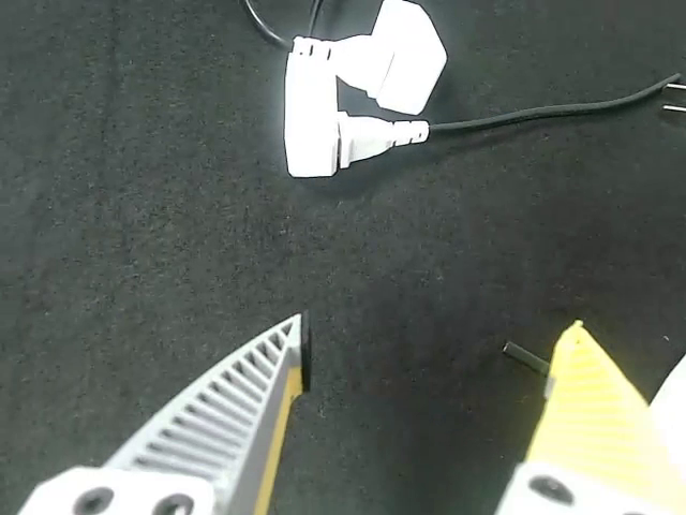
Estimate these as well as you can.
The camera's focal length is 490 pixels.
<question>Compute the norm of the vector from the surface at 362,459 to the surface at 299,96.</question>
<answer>I'd say 14.0 centimeters.</answer>
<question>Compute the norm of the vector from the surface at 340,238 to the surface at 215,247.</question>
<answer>I'd say 5.2 centimeters.</answer>
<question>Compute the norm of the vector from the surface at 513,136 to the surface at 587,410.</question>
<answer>I'd say 15.8 centimeters.</answer>
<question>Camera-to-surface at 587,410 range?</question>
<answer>About 8.8 centimeters.</answer>
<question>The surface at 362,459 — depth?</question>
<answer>It's about 17.4 centimeters away.</answer>
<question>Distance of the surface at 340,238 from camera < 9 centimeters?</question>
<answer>no</answer>
